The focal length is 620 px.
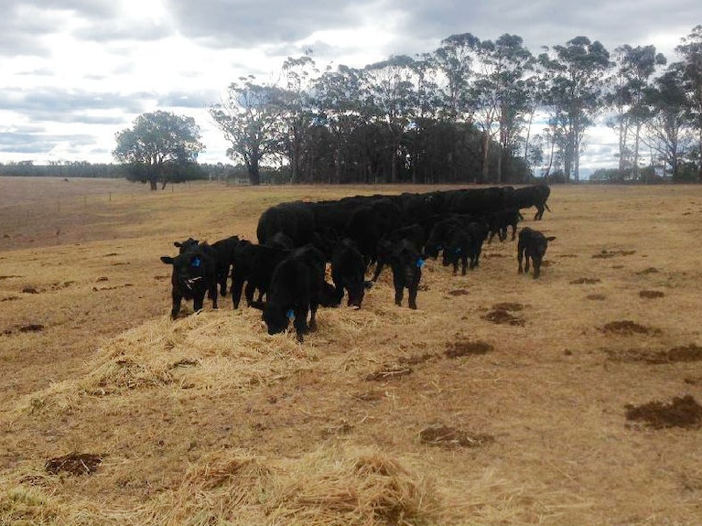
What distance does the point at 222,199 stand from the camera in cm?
4222

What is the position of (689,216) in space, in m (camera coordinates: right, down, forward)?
(13.00, -1.79, 23.77)

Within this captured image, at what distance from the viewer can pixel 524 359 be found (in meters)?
7.95

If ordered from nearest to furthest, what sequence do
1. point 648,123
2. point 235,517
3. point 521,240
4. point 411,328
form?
1. point 235,517
2. point 411,328
3. point 521,240
4. point 648,123

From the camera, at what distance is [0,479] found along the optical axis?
498 cm

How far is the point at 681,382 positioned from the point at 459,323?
11.9 feet

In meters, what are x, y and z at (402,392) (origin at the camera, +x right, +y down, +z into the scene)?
(0.57, 1.45, 6.87)

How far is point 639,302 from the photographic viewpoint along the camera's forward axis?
427 inches

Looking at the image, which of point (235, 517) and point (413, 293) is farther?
point (413, 293)

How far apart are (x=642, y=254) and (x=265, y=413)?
42.0 ft

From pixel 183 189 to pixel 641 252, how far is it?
5622cm

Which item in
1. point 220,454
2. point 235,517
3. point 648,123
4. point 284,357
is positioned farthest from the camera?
point 648,123

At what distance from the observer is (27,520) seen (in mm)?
4342

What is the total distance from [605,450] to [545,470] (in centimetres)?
71

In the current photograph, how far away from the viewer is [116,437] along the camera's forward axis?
5932 millimetres

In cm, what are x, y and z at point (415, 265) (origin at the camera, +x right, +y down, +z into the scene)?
(117, 5, 1113)

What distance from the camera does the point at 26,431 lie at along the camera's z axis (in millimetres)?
6198

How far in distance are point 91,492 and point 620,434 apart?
4612 millimetres

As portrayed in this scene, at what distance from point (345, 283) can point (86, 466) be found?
6251 millimetres

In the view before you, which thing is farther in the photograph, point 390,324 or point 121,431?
point 390,324

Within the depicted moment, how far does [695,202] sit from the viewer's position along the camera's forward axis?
95.3 ft

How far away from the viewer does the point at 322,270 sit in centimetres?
1007

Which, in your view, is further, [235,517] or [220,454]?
[220,454]
